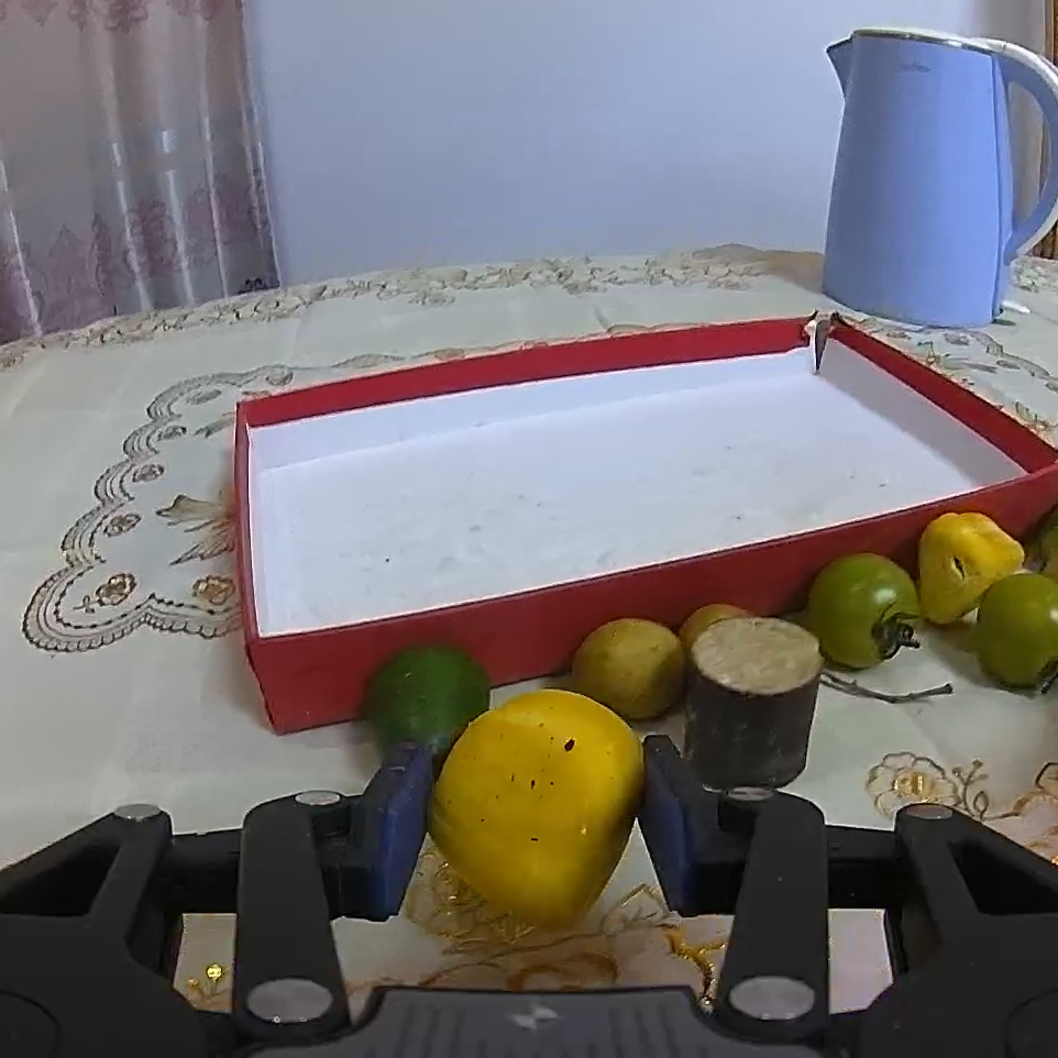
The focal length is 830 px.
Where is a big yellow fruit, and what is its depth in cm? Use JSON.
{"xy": [538, 804], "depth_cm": 12.9}
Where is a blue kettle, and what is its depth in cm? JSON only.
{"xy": [926, 183], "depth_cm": 50.9}
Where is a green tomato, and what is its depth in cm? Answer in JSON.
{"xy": [862, 608], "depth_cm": 22.7}
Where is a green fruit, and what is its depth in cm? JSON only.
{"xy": [428, 694], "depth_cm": 20.1}
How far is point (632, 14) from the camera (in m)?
1.045
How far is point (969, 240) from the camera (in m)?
0.523
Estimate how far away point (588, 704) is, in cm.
14.7
